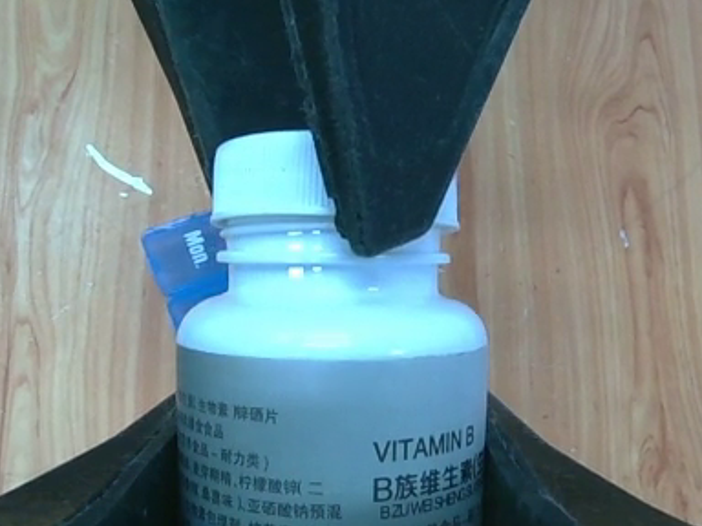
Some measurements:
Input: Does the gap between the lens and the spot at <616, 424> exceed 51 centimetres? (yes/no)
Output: no
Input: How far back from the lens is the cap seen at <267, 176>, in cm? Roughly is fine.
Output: 10 centimetres
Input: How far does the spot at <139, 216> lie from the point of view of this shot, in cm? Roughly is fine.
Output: 31 centimetres
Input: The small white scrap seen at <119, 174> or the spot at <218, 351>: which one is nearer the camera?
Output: the spot at <218, 351>
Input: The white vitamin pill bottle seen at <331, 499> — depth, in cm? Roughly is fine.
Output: 9 centimetres
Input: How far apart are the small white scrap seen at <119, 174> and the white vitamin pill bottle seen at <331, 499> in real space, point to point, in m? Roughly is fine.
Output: 0.25 metres
